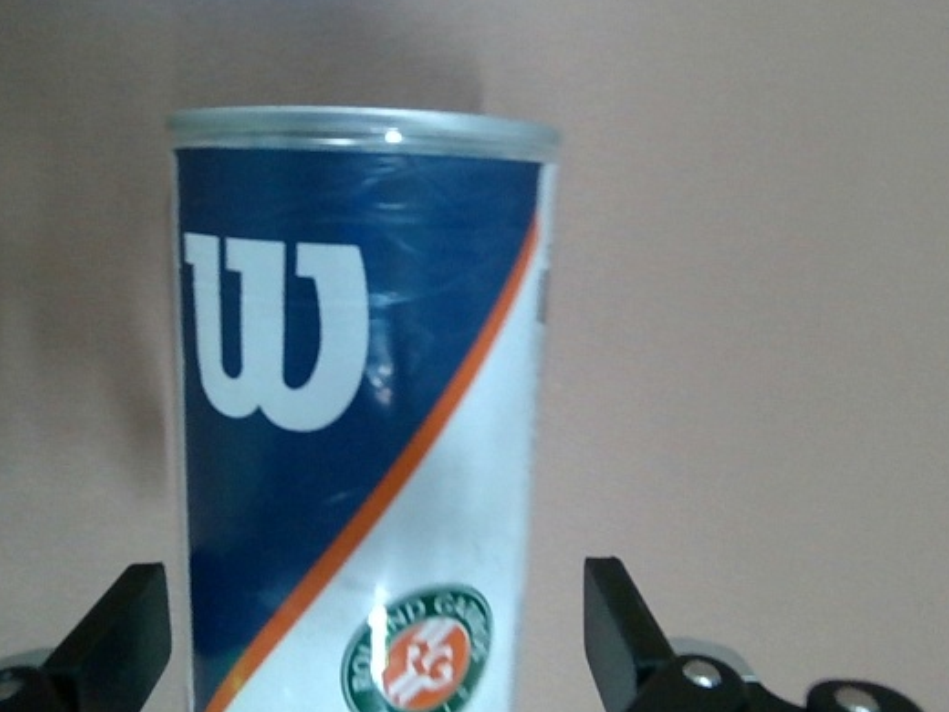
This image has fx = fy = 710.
[INFO] distance from fingertips to the can at (365, 247): 8.9 centimeters
